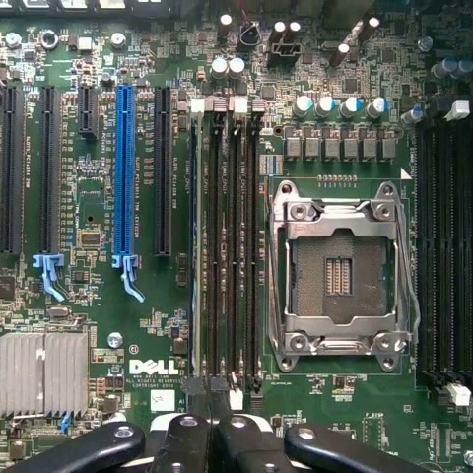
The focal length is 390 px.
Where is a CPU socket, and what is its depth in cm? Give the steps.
Location: (338, 273)
Edges: (339, 199), (339, 355)
Size in pixels = 355 − 199 = 156 px
Actual size ≈ 8.4 cm
Depth = focal length × actual size / size in pixels = 390 × 8.4 / 156 = 21.0 cm
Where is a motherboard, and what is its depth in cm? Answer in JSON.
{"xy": [241, 196], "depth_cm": 21.2}
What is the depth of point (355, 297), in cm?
21.0
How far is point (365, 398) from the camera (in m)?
0.212
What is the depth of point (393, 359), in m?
0.211
